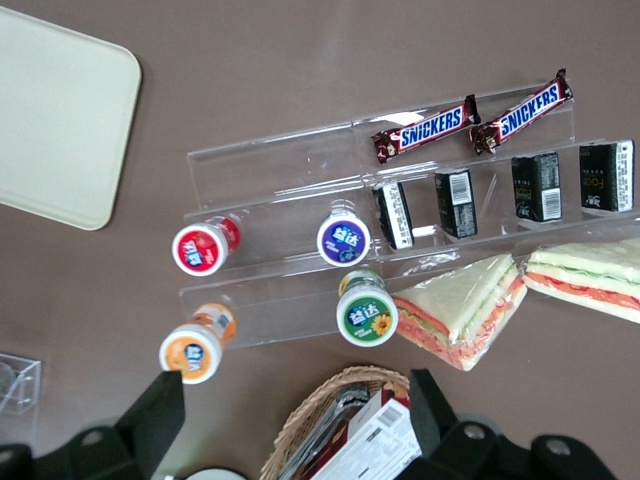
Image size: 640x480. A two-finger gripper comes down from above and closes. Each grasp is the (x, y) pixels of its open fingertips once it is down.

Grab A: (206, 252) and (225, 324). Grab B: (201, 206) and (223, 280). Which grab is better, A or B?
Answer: B

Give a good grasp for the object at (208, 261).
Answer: [[190, 215], [225, 275]]

